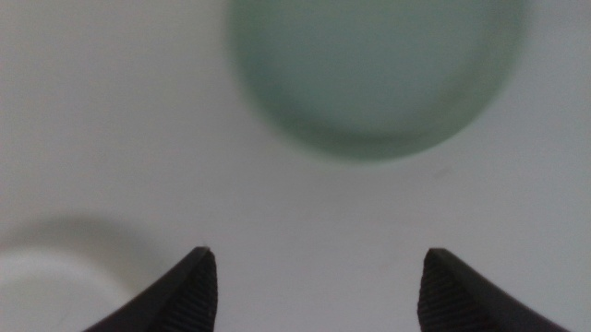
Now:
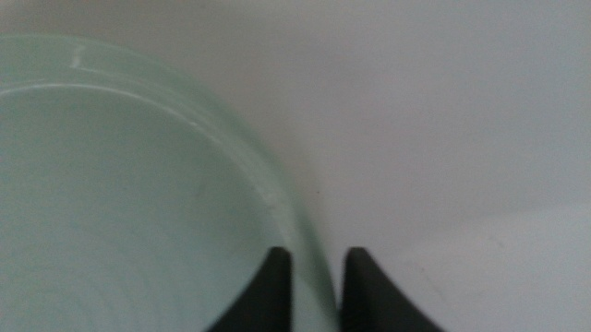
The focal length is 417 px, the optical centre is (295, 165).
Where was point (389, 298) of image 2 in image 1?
on the gripper
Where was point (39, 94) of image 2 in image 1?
out of view
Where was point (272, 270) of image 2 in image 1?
on the gripper
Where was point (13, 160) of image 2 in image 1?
out of view
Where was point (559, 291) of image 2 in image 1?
[589, 50]
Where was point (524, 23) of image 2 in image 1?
out of view
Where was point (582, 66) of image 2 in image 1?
out of view
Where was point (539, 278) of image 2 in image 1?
[580, 42]
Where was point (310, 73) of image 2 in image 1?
out of view
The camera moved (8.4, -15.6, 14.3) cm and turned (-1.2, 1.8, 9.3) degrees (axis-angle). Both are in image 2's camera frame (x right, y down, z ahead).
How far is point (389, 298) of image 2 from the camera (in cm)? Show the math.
Match in image 1: it moves with the camera, so can't triangulate
Depth ≈ 8.7 cm
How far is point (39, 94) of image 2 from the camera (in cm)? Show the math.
Match in image 1: out of view, so can't triangulate
Depth ≈ 14.6 cm
